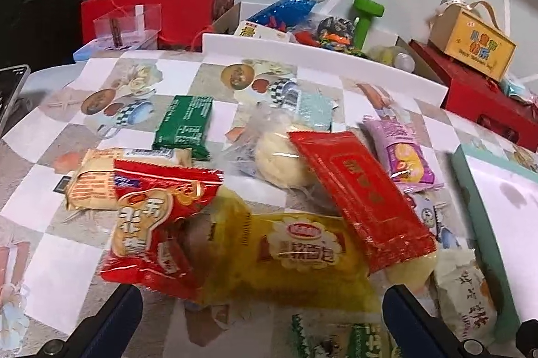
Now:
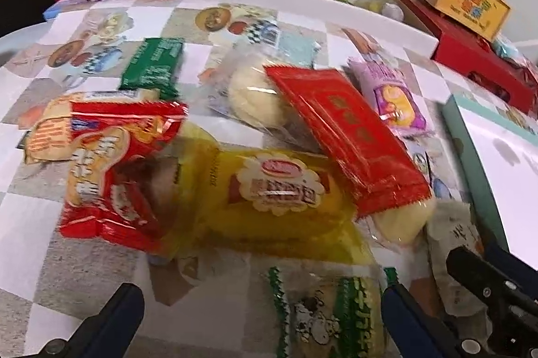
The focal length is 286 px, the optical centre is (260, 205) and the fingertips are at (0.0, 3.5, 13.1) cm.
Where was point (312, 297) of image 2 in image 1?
[329, 341]
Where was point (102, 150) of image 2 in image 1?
[149, 211]
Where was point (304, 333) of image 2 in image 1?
out of view
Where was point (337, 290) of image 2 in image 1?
[351, 334]
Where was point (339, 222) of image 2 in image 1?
[354, 277]
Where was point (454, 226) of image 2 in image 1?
[460, 273]
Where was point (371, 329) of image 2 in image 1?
out of view
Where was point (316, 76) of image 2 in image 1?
[333, 141]
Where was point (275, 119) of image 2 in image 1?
[298, 180]
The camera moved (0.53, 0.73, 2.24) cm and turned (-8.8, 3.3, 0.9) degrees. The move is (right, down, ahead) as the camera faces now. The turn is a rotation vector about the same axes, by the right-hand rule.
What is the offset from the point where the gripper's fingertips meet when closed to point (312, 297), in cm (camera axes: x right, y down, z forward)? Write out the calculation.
Match in image 1: (329, 341)
Lens distortion: too large to triangulate
Depth by eye ≈ 12.6 cm
Right of the camera ≈ 2.4 cm
Down from the camera ≈ 4.3 cm
Offset = (right, down, depth) − fingertips = (2.4, 4.3, 12.6) − (0.0, 3.5, 13.1) = (2.4, 0.8, -0.5) cm
Would the fingertips close on that exact spot? maybe
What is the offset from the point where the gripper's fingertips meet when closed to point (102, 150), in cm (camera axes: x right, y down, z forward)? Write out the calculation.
Match in image 1: (149, 211)
Lens distortion: too large to triangulate
Depth by eye ≈ 11.2 cm
Right of the camera ≈ -7.0 cm
Down from the camera ≈ -2.5 cm
Offset = (right, down, depth) − fingertips = (-7.0, -2.5, 11.2) − (0.0, 3.5, 13.1) = (-7.0, -6.0, -1.9) cm
Would the fingertips close on that exact spot? no
